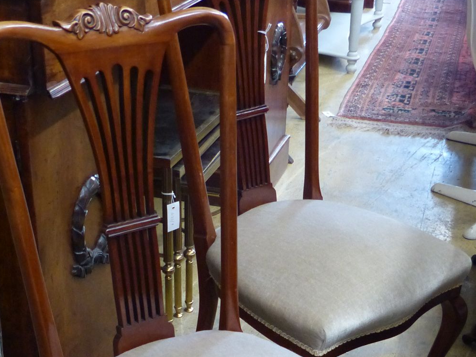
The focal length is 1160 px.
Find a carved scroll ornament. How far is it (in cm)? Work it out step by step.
Pixel: (104, 19)
Endpoints: (54, 23), (150, 16)
Size in pixels = √((150 − 54)² + (23 − 16)²) = 96 px
Physical size ≈ 13.7 cm
Depth = focal length × physical size ÷ size in pixels = 1160 × 13.7 ÷ 96 = 165.5 cm
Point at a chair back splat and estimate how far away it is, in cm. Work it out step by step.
Pixel: (122, 160)
Endpoints: (110, 6), (116, 353)
Size in pixels = √((116 − 110)² + (353 − 6)²) = 347 px
Physical size ≈ 51.5 cm
Depth = focal length × physical size ÷ size in pixels = 1160 × 51.5 ÷ 347 = 172.2 cm
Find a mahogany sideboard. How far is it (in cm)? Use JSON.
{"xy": [52, 107], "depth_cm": 186.7}
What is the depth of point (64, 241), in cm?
201.0
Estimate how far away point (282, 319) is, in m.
1.97
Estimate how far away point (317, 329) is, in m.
1.92
